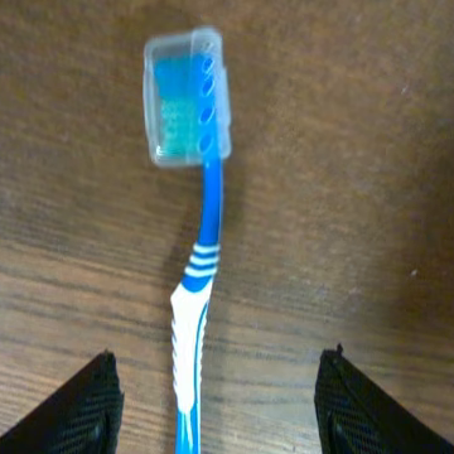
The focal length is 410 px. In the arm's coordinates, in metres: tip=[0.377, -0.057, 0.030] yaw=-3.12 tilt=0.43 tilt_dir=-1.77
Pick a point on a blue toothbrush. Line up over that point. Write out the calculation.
Blue toothbrush: at (193, 314)
Where the gripper would land: (206, 327)
Offset right in the picture ≈ -0.005 m
Offset up in the picture ≈ 0.004 m
Picture right, in the arm's axes = (cos(yaw), sin(yaw)) = (cos(-3.12), sin(-3.12)) = (-1.000, -0.022)
Picture up, in the arm's axes = (-sin(yaw), cos(yaw)) = (0.022, -1.000)
Move = offset right * picture right + offset up * picture up = -0.005 * (-1.000, -0.022) + 0.004 * (0.022, -1.000) = (0.005, -0.004) m
New position = tip + move = (0.377, -0.057) + (0.005, -0.004) = (0.382, -0.061) m
Distance to move = sqrt(0.005^2 + (-0.004)^2) = 0.006 m
Lined up before moving (within 0.02 m)? 0.006 < 0.02, so yes
